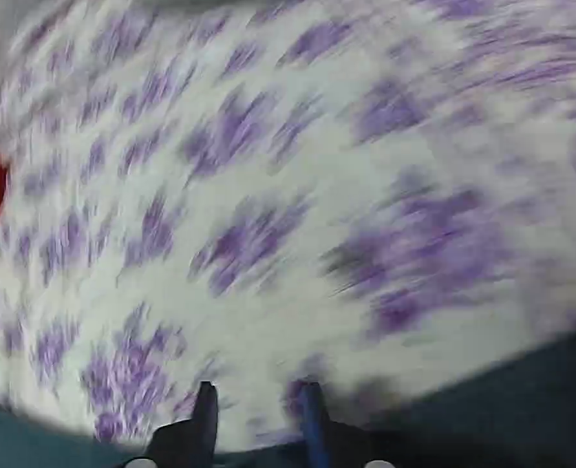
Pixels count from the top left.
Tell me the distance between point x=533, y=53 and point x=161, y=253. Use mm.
~249 mm
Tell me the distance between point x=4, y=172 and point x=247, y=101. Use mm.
~422 mm
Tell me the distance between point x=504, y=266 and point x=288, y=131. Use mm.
~143 mm
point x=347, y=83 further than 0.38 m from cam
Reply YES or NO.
NO
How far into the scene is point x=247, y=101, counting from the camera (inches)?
~10.5 in
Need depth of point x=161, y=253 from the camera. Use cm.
~22.4 cm
